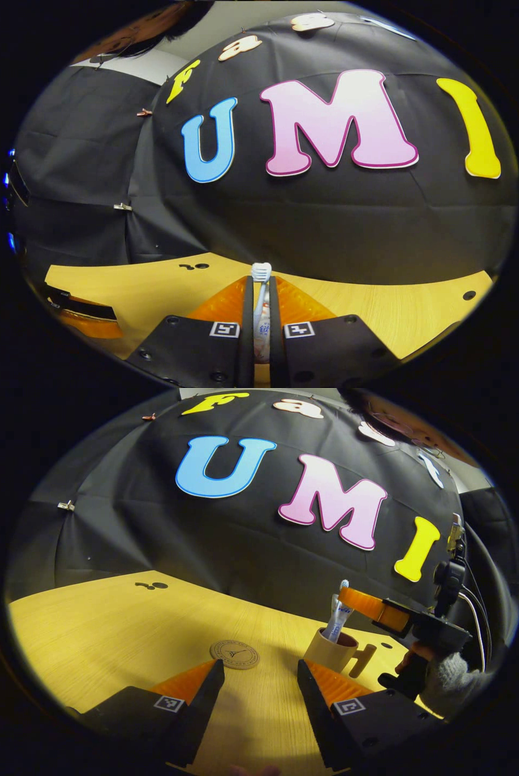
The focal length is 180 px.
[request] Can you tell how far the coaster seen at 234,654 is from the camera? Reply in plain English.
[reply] Approximately 29.0 cm.
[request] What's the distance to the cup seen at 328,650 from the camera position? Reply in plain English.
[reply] Its depth is about 24.4 cm.
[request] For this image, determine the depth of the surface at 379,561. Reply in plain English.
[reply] 52.0 cm, roughly.
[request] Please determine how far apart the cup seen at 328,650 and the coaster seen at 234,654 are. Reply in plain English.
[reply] About 16.6 cm apart.
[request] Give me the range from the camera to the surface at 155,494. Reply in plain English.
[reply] 49.0 cm or so.
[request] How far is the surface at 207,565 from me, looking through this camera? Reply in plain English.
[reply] About 60.0 cm.
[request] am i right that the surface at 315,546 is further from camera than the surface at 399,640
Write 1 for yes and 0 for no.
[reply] 0
